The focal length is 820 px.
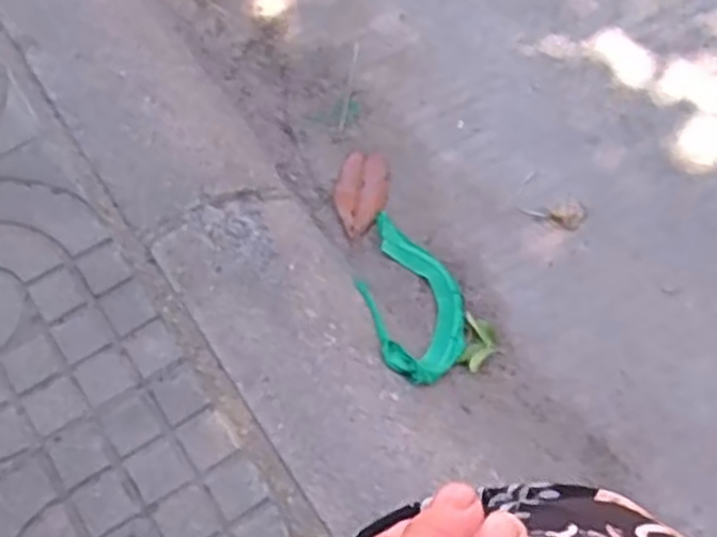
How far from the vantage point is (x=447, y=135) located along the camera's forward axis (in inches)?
36.72

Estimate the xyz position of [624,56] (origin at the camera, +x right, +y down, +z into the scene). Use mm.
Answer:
(314, -251, 974)

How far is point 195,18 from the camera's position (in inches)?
39.62

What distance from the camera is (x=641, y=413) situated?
31.32 inches

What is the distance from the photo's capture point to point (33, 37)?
35.49 inches

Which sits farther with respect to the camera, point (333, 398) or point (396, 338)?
point (396, 338)

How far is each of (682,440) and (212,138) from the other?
554 millimetres

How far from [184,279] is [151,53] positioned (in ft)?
0.97

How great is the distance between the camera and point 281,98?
955mm

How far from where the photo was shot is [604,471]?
2.514 ft

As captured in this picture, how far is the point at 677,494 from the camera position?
2.492ft

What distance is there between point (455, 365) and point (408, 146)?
26.4cm

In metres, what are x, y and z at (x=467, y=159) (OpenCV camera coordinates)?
(0.122, -0.122, 0.922)

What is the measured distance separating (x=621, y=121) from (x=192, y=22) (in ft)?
1.70

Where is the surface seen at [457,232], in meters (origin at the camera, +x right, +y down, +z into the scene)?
(0.107, -0.039, 0.885)

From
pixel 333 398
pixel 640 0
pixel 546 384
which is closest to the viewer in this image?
pixel 333 398

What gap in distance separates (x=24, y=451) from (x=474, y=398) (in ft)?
1.35

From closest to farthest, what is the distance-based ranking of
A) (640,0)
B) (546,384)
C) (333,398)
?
(333,398)
(546,384)
(640,0)

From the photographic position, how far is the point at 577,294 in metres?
0.85

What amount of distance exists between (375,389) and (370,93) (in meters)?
0.38

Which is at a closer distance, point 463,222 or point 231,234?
point 231,234

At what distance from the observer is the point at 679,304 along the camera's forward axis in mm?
839

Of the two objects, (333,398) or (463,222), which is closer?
(333,398)
